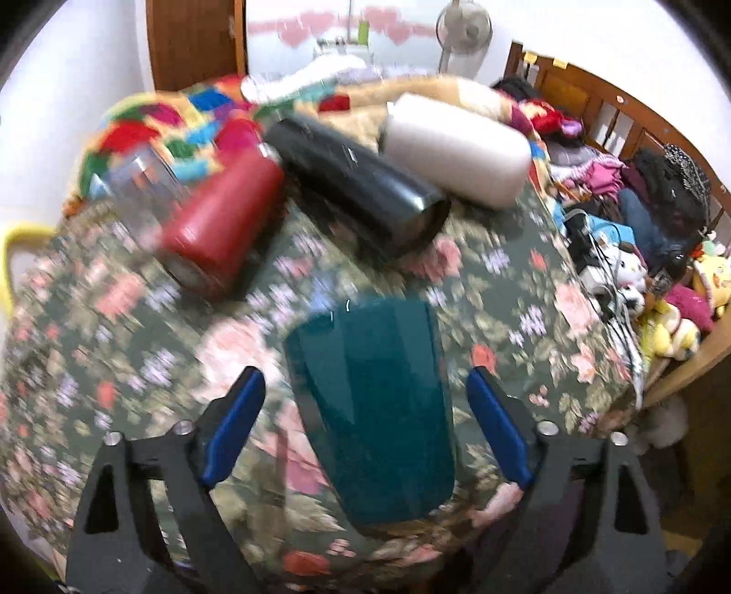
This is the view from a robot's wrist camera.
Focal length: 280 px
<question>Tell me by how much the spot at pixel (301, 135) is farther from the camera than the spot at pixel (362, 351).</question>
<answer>11.1 cm</answer>
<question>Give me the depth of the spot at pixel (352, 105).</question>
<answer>58.8 cm</answer>
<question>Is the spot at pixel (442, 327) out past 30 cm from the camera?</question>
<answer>no</answer>
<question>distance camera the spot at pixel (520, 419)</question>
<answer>7.3 cm</answer>
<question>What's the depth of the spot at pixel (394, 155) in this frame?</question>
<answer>24.1 cm</answer>
